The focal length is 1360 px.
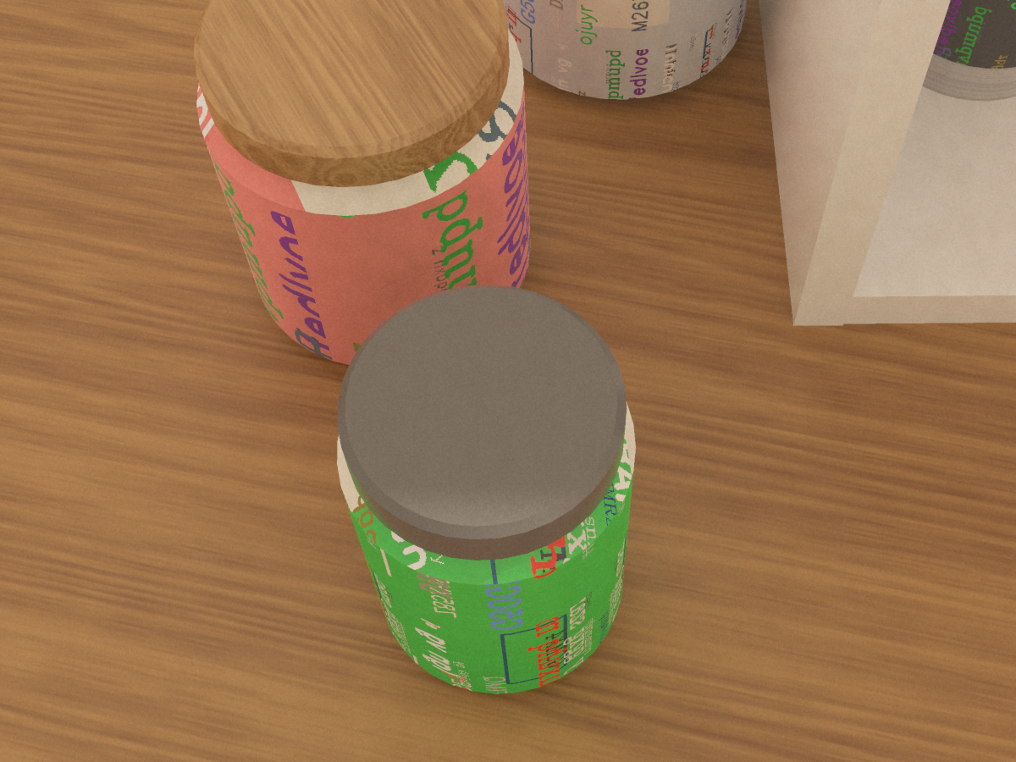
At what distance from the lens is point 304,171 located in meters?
0.331

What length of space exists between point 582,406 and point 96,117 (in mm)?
257

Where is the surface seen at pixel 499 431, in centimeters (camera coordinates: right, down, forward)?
(-0.2, 1.0, 28.2)

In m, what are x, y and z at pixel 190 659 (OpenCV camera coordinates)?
(-0.086, 0.075, 0.368)

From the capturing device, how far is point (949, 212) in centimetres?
41.3

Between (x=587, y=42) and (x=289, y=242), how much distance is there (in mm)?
133

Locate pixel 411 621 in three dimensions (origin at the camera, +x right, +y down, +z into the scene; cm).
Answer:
(-2.3, 5.8, 32.5)

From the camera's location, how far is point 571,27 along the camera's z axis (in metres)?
0.428

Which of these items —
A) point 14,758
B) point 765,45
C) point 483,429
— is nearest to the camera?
point 483,429

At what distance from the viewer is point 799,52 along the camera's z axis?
1.309ft

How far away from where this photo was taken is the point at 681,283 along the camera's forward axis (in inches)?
16.61

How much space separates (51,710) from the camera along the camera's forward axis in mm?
362

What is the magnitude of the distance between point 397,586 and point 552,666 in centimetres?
5.7

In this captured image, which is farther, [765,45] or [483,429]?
[765,45]

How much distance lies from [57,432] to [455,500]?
0.588ft

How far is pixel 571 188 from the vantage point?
1.450 ft

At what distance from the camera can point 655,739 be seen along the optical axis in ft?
1.156

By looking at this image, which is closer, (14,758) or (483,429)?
(483,429)

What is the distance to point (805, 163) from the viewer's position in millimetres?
390

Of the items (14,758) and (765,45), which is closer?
(14,758)

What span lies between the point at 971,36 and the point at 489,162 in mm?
166

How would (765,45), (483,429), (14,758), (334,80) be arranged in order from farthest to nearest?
(765,45) → (14,758) → (334,80) → (483,429)

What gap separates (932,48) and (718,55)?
5.91 inches
